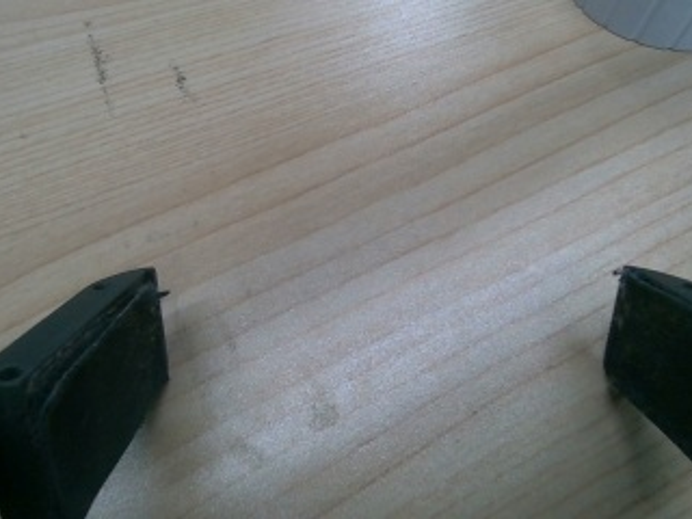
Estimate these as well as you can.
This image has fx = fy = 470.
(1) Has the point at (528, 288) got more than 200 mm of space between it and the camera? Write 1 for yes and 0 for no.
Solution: 0
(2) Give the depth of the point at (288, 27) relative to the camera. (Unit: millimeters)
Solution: Somewhere near 145 mm.
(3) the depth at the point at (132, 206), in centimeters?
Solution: Approximately 11.4 cm.
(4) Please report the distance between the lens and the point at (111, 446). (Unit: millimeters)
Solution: I'd say 68 mm.
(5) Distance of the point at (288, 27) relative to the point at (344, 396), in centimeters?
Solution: Estimated: 11.3 cm.
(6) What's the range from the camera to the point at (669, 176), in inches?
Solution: It's 4.7 in away.
